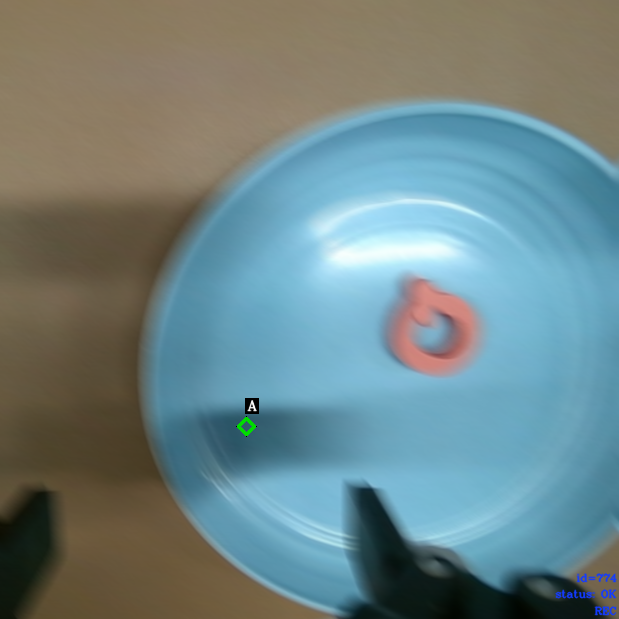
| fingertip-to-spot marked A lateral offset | 0.6 in to the right. |
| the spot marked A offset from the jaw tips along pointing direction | 1.7 in. |
